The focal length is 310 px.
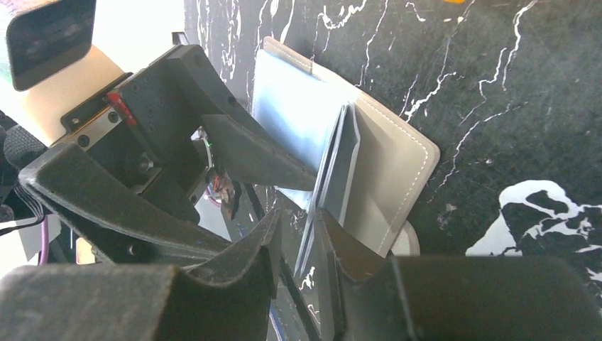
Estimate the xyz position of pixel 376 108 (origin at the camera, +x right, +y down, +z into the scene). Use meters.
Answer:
(0.038, -0.033, 0.154)

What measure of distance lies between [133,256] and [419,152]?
5.90 inches

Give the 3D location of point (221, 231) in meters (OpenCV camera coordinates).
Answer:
(-0.135, 0.097, 0.520)

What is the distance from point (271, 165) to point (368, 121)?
0.076 m

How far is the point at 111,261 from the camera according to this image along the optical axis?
0.150m

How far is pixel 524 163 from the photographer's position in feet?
0.331

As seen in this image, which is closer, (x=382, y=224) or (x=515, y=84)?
(x=515, y=84)

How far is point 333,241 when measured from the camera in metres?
0.100

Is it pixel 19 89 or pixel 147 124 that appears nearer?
pixel 19 89

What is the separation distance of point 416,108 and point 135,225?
13.5 centimetres

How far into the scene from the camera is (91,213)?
0.126 meters

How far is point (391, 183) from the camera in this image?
5.97 inches

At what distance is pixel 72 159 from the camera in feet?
0.408

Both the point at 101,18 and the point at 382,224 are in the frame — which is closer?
the point at 382,224

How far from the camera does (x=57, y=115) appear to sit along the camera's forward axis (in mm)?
148

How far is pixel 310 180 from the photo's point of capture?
201 mm

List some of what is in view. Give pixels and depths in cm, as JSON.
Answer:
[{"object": "card holder", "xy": [390, 170], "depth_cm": 15.1}]

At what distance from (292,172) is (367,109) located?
0.069 meters
